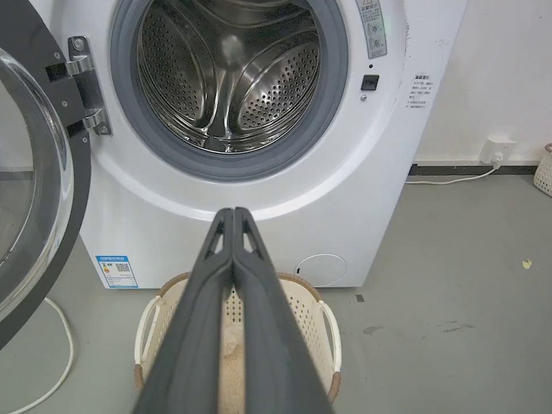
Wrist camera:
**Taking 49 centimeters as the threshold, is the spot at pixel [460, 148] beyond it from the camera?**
Yes

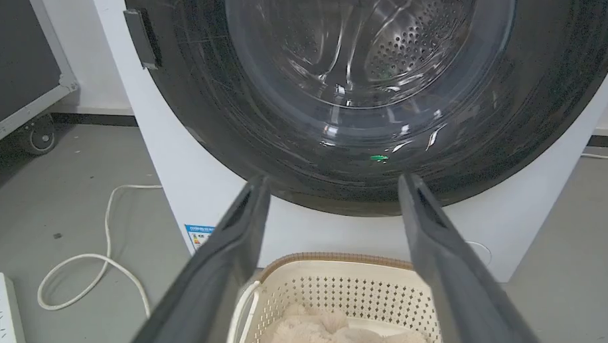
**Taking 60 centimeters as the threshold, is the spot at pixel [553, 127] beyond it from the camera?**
No

